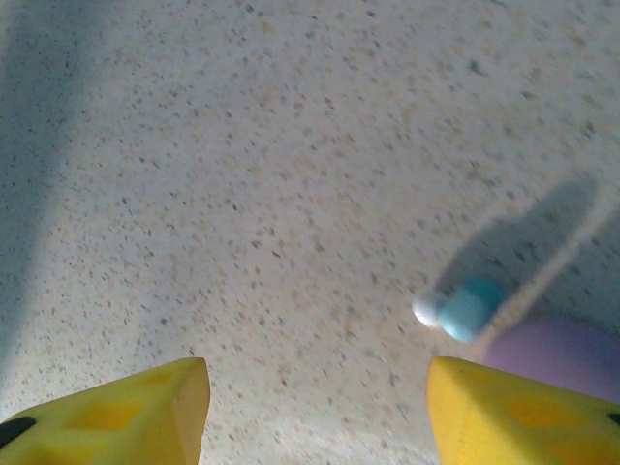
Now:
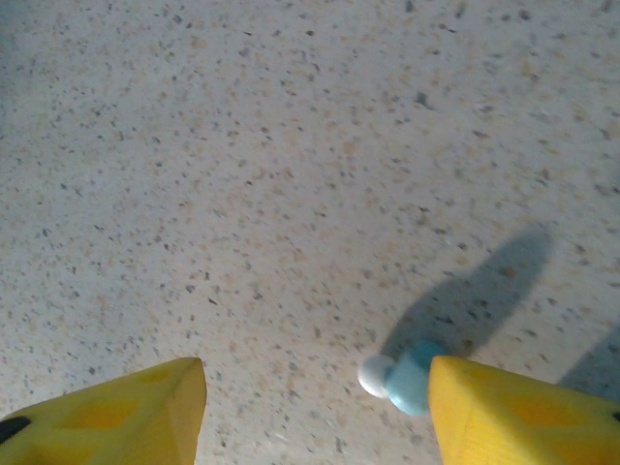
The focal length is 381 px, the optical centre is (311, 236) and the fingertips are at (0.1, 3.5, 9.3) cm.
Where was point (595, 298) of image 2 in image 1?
out of view
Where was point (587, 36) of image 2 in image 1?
out of view
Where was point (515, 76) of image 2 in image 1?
[563, 41]
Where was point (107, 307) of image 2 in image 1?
[178, 264]
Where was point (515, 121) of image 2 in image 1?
[562, 81]
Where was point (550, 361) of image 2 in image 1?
[593, 296]
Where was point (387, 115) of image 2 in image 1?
[442, 82]
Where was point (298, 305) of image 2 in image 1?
[357, 254]
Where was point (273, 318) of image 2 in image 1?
[333, 267]
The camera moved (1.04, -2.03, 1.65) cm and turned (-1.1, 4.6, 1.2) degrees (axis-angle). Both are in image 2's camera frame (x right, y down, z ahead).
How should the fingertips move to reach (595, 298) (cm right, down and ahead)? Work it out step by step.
Match in image 1: out of view, so can't triangulate
Depth by eye ≈ 9.9 cm
Right of the camera ≈ 7.5 cm
Down from the camera ≈ 1.6 cm
From the fingertips = (right, down, depth) − fingertips = (7.5, 1.6, 9.9) − (0.1, 3.5, 9.3) = (7.4, -1.9, 0.6) cm
Would the fingertips close on that exact spot? no
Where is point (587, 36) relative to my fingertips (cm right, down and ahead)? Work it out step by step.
Match in image 1: out of view, so can't triangulate
Depth by eye ≈ 10.1 cm
Right of the camera = (x − centre x) × depth ÷ focal length = (587 − 311) × 10.1 ÷ 381 = 7.3 cm
Down from the camera = (y − centre y) × depth ÷ focal length = (36 − 236) × 10.1 ÷ 381 = -5.3 cm
From the fingertips = (right, down, depth) − fingertips = (7.3, -5.3, 10.1) − (0.1, 3.5, 9.3) = (7.2, -8.8, 0.8) cm
Would the fingertips close on that exact spot? no
